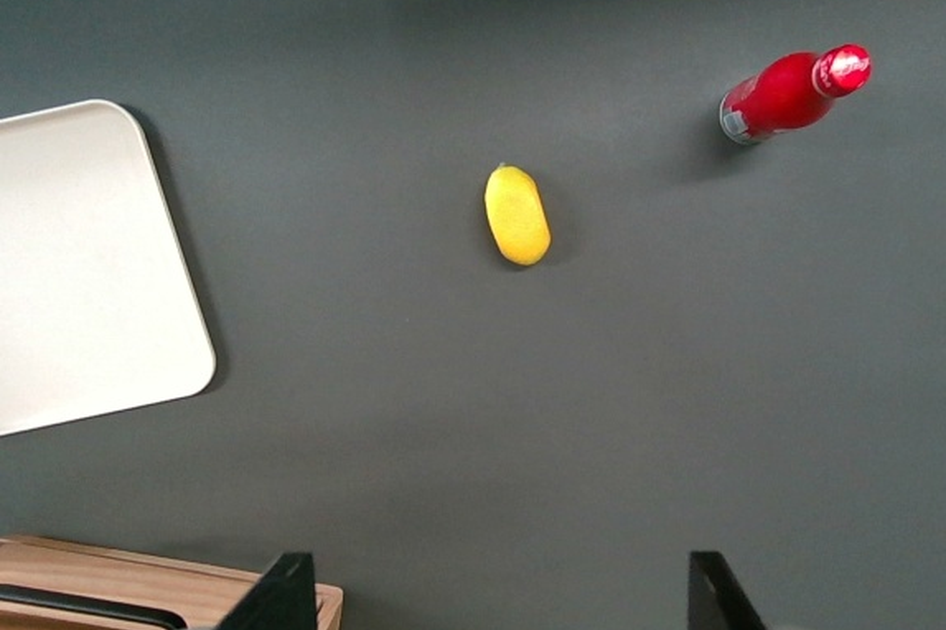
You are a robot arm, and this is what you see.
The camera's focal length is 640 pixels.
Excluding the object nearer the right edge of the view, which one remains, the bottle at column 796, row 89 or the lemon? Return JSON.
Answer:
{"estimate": "the lemon"}
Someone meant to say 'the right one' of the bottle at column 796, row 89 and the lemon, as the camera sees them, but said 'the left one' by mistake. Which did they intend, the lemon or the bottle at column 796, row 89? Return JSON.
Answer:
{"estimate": "the bottle"}
